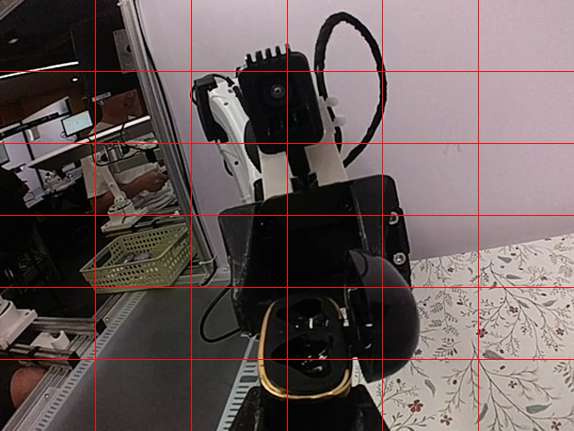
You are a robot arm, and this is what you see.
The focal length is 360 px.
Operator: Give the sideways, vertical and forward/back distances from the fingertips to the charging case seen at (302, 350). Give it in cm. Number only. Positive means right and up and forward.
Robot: (-0.2, 1.8, 0.3)
